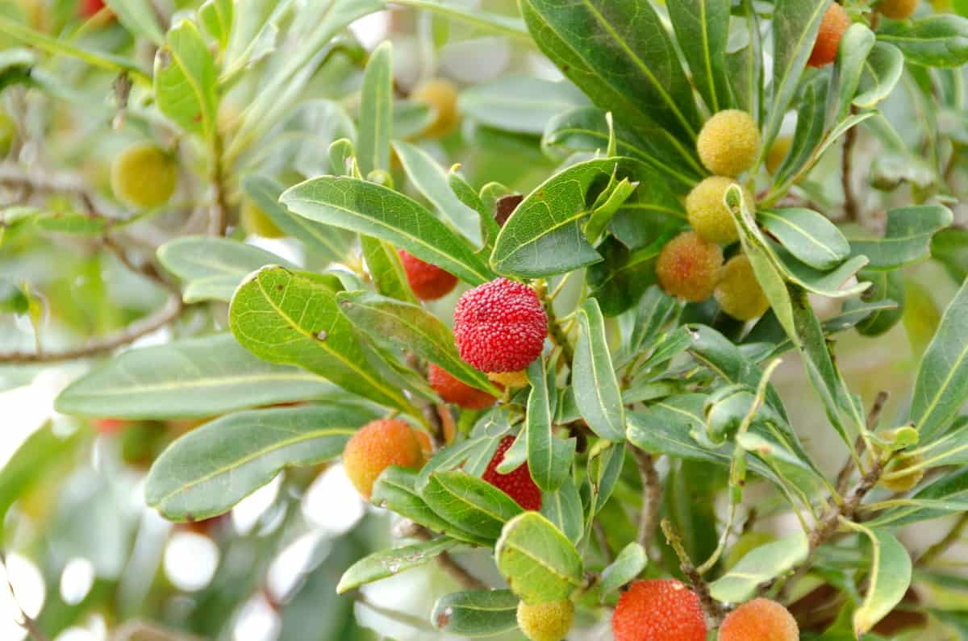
Prompt: how wide would u say the ripe red fruit at (499, 326) is
Use m.
Response: 0.017 metres.

Prompt: Can you estimate how wide the unripe yellow fruit at (713, 210) actually is?
a. 0.027 metres b. 0.013 metres c. 0.116 metres d. 0.056 metres
Response: b

Prompt: Compute the depth of the unripe yellow fruit at (713, 210) in camera coordinates.
a. 0.064 metres b. 0.305 metres c. 0.664 metres d. 0.140 metres
Response: b

